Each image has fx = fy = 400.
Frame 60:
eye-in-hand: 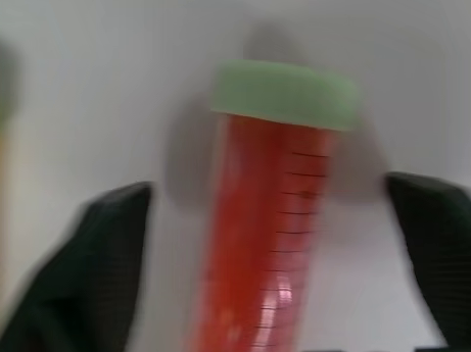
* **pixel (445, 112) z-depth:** 4.3in
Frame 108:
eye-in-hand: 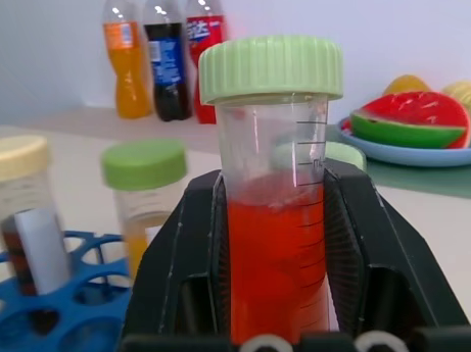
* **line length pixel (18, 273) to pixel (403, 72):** 21.3in
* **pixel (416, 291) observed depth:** 2.5in
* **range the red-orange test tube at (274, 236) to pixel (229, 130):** 1.0in
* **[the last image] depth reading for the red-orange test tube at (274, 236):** 3.6in
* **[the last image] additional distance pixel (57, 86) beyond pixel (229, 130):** 33.3in
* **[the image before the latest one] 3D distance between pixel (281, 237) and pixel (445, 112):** 2.2in
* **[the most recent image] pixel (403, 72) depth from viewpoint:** 22.2in
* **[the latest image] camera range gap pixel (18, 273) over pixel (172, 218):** 4.6in
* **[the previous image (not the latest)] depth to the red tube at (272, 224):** 3.9in
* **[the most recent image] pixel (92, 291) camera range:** 8.2in
